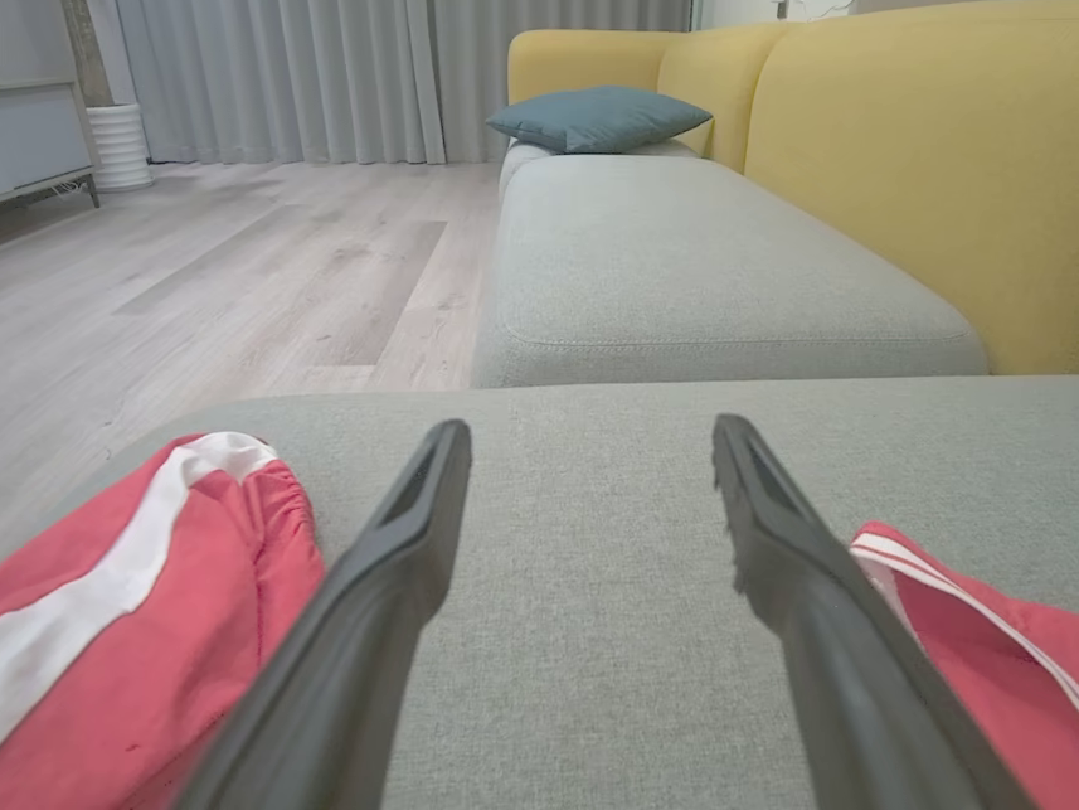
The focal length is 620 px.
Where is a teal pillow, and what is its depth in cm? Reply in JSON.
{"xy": [613, 119], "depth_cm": 162.0}
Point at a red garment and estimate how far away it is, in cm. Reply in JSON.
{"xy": [48, 701], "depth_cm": 17.9}
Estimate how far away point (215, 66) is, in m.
3.27
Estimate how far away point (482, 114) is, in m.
3.51
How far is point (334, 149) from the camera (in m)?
3.50
